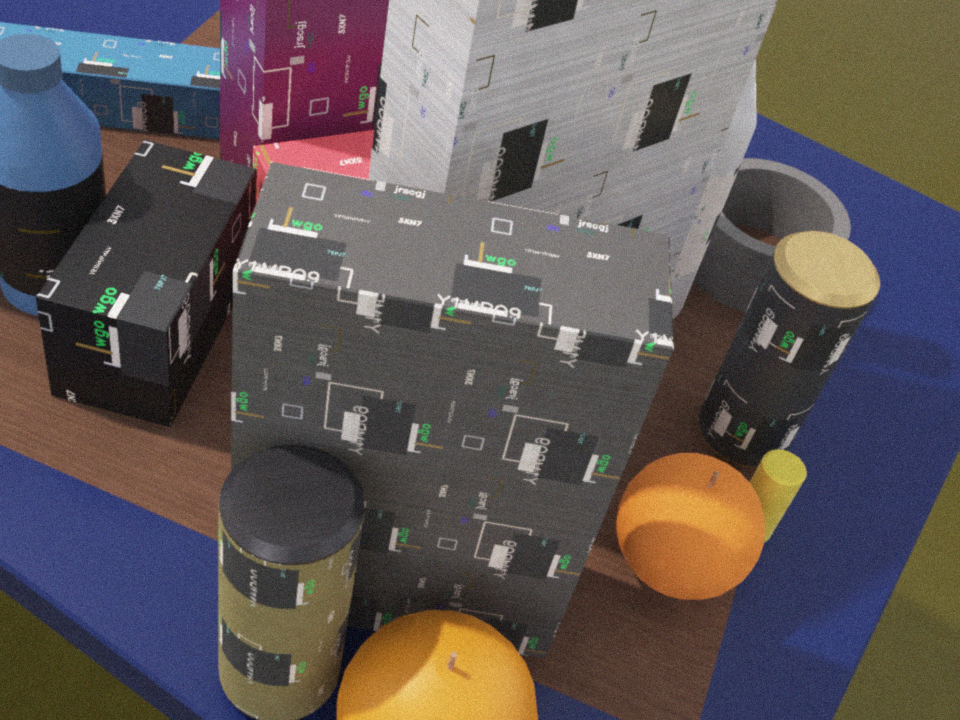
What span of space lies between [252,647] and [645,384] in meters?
0.188

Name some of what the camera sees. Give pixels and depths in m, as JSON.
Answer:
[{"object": "can", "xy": [787, 345], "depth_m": 0.582}]

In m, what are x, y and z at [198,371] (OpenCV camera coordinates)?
(-0.151, 0.006, 0.634)

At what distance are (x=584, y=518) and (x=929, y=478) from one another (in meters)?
0.293

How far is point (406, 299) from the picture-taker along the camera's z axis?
39.2 cm

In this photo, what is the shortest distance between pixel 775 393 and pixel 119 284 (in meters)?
0.332

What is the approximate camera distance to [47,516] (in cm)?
56.2

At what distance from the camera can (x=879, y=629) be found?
149.6 cm

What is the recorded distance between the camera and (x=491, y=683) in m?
0.460

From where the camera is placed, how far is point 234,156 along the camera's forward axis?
717 millimetres

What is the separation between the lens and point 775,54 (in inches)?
94.65

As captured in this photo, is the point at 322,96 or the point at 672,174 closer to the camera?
the point at 672,174

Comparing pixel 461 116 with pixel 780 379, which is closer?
pixel 461 116

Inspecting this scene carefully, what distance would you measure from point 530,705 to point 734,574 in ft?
0.437

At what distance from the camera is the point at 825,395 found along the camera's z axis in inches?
27.66

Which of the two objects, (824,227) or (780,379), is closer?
(780,379)

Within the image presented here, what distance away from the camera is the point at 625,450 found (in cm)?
43.8

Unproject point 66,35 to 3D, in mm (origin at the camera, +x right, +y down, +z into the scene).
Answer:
(-264, -207, 754)
